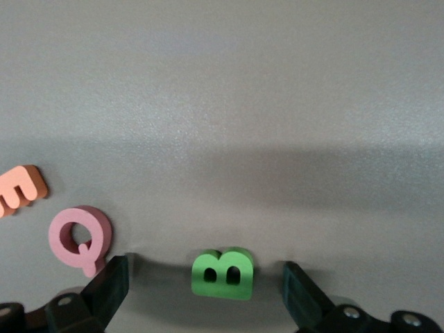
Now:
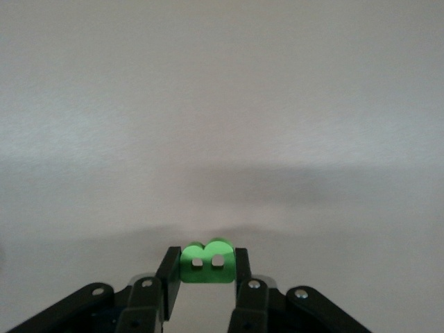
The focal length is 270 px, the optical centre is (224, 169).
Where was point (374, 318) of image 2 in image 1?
out of view
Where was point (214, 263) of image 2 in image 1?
moved
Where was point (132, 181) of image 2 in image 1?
[294, 129]
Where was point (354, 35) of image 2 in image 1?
out of view
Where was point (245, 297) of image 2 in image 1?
on the gripper
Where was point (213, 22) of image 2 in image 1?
out of view
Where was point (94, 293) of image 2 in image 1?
on the gripper
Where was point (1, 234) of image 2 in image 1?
[118, 199]
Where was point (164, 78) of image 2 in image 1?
out of view
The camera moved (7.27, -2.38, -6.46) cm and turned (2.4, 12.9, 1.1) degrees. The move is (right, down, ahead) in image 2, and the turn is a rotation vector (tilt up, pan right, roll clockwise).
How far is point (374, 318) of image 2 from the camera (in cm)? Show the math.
Match in image 1: out of view, so can't triangulate
Depth ≈ 22.9 cm
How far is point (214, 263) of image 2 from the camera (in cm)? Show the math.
Match in image 1: it moved, so can't triangulate
Depth ≈ 15.6 cm
